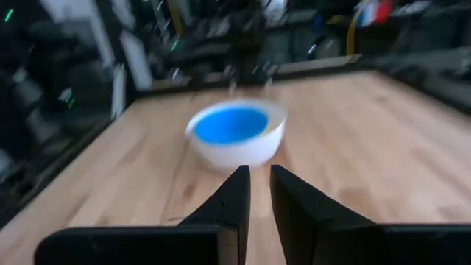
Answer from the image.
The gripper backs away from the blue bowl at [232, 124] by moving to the right.
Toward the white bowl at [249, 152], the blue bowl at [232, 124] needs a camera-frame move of 25mm right, 42mm down and 103mm back.
